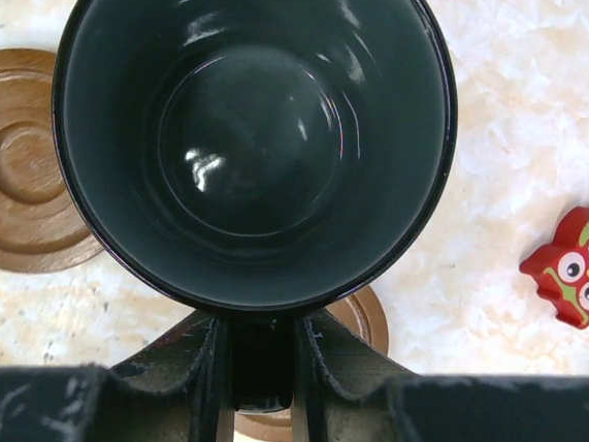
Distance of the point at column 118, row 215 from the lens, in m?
Approximately 0.101 metres.
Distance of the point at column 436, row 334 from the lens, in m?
Approximately 0.271 metres.
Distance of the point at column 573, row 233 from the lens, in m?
Approximately 0.266 metres.
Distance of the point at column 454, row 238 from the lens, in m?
Approximately 0.266 metres.
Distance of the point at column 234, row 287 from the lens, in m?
Approximately 0.105 metres.
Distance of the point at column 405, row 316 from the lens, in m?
Approximately 0.266 metres.
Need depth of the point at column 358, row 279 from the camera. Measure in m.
Around 0.099 metres.
